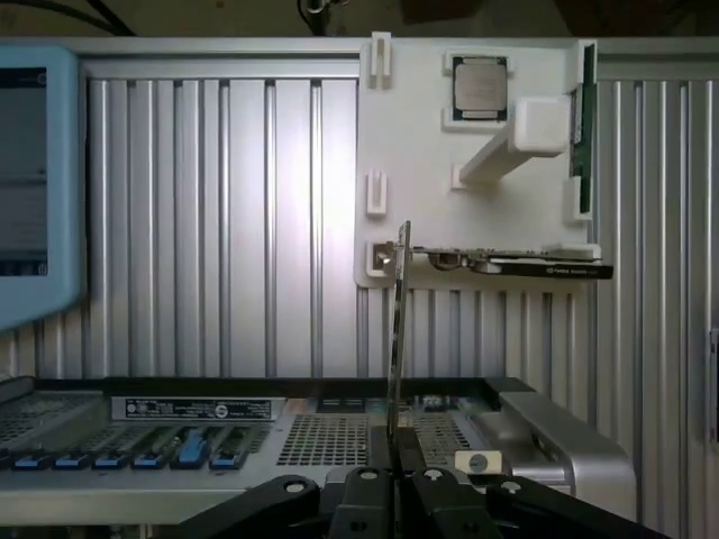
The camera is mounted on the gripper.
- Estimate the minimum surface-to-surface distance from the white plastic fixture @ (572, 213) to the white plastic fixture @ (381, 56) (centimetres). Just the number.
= 16
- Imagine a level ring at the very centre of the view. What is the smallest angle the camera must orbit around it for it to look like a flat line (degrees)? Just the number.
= 89
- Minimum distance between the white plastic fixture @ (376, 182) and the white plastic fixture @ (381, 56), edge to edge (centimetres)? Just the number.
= 7
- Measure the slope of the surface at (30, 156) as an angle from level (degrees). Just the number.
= 1
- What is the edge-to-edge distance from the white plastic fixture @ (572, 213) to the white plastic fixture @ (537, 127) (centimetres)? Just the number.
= 6
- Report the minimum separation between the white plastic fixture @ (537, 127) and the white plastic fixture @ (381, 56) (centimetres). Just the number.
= 9
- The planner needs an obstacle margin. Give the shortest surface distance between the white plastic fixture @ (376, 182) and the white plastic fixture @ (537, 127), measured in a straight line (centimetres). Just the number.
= 5
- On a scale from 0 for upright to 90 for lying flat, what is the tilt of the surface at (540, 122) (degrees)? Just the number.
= 87
